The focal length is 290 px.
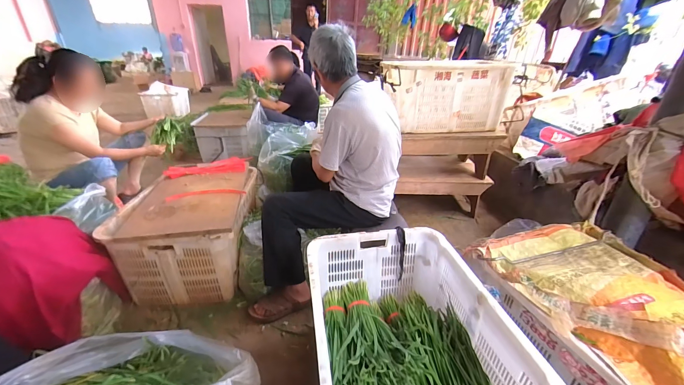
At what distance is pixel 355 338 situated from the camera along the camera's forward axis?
846 millimetres

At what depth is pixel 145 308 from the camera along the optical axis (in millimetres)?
1134

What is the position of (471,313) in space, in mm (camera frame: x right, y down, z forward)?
(364, 340, 824)

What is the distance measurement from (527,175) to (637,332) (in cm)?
101.0

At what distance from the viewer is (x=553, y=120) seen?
158.0 centimetres

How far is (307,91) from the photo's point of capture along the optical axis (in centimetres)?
253.6

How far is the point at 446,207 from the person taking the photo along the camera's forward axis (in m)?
1.79

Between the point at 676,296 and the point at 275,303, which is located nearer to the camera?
the point at 676,296

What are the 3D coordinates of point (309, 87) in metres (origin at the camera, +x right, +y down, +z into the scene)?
(-0.278, -0.892, 2.507)

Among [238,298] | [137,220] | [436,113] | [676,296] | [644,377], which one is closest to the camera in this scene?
[644,377]

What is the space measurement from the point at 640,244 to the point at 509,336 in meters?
0.64

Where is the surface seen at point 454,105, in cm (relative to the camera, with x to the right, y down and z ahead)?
(57.1, -44.0, 149.0)

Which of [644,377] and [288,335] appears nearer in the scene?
[644,377]

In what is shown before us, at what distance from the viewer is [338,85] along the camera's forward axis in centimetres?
110.9

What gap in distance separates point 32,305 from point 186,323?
44.2 cm

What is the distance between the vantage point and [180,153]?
2599 mm

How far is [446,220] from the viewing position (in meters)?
1.67

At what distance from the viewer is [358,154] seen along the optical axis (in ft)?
3.52

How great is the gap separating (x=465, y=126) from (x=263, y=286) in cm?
131.2

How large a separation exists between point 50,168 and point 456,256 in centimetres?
193.3

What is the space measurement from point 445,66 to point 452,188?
63.2 centimetres

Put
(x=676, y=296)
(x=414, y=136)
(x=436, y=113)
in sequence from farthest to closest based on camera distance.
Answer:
(x=436, y=113) > (x=414, y=136) > (x=676, y=296)

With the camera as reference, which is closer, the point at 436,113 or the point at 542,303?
the point at 542,303
